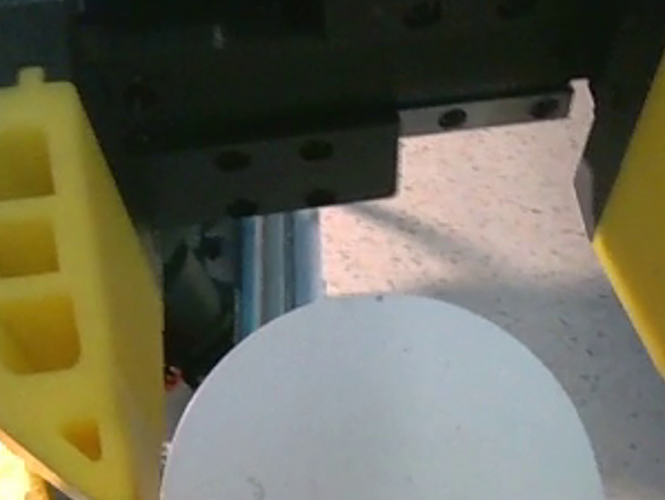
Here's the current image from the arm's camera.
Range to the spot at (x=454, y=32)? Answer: approximately 15.3 cm
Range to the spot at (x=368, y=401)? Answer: approximately 7.5 cm
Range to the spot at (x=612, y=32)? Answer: approximately 15.1 cm
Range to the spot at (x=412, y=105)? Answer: approximately 16.8 cm
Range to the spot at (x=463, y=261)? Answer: approximately 51.8 cm
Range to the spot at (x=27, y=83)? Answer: approximately 12.5 cm
